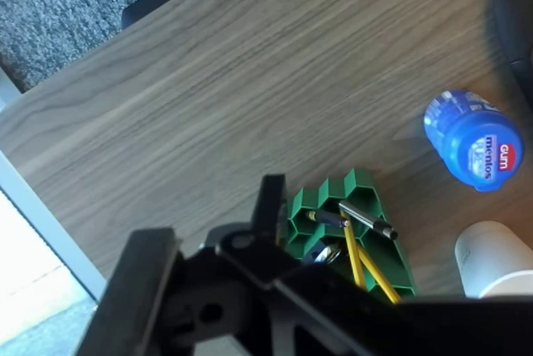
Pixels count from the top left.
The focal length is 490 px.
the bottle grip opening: 54 millimetres
